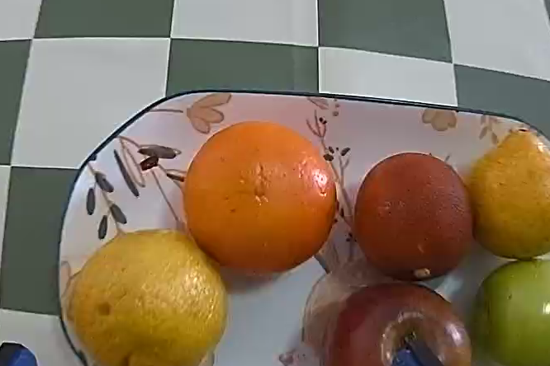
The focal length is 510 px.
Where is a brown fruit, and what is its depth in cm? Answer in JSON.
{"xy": [413, 213], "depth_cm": 18.7}
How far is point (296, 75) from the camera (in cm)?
25.4
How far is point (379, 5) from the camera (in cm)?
26.0
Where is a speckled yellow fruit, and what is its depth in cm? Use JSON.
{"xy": [523, 204], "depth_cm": 18.5}
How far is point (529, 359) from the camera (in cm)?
18.3
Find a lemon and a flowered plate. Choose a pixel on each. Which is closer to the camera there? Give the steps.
Lemon: at (148, 303), depth ~ 17.3 cm
Flowered plate: at (124, 175), depth ~ 23.0 cm
Comparison: 17.3 < 23.0
Answer: lemon
